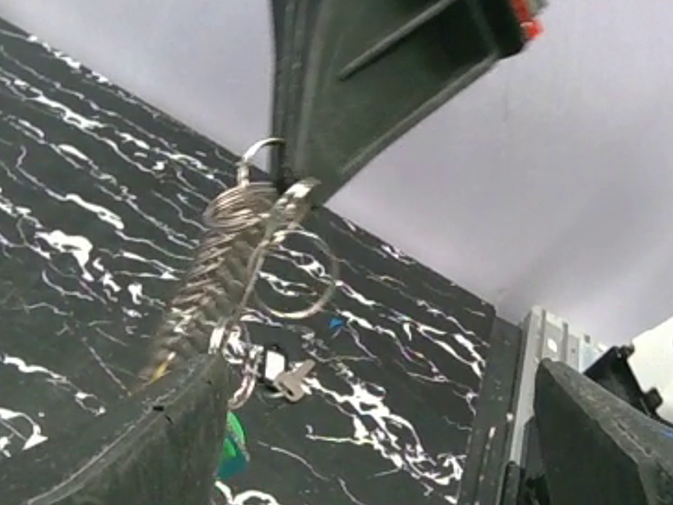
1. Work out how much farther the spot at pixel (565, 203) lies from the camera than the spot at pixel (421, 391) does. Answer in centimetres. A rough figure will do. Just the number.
13
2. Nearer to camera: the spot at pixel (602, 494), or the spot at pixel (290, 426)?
spot at pixel (602, 494)
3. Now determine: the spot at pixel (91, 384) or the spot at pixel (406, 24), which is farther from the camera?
spot at pixel (91, 384)
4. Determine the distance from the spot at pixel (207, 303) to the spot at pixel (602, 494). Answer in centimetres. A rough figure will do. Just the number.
10
